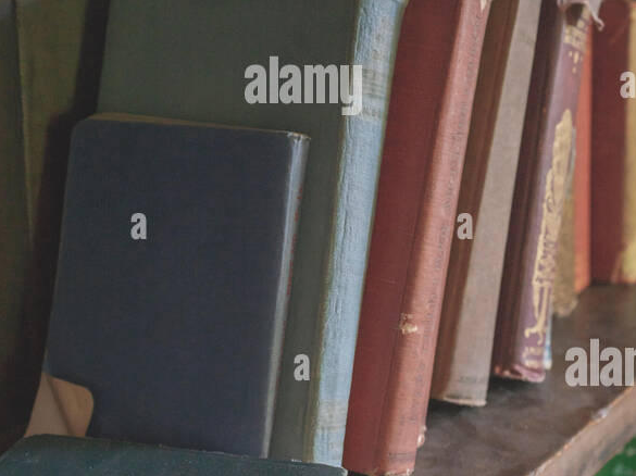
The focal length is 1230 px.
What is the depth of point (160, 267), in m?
0.749
